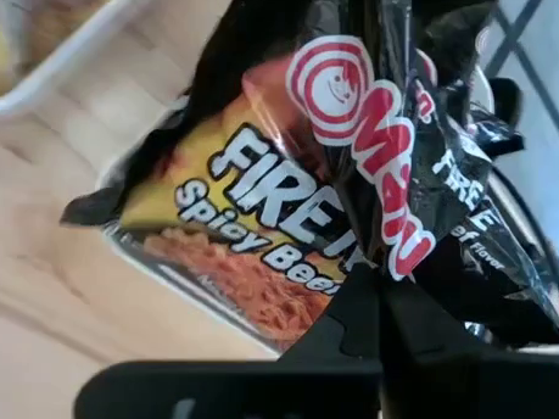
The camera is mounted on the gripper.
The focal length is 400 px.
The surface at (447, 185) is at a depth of ten centimetres.
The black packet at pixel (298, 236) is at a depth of twelve centimetres.
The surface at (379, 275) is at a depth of nine centimetres.
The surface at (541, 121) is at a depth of one hundred sixty-eight centimetres.
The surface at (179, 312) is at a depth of twenty-four centimetres.
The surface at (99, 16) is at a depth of twenty-one centimetres.
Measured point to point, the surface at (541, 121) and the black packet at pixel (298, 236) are two hundred two centimetres apart.
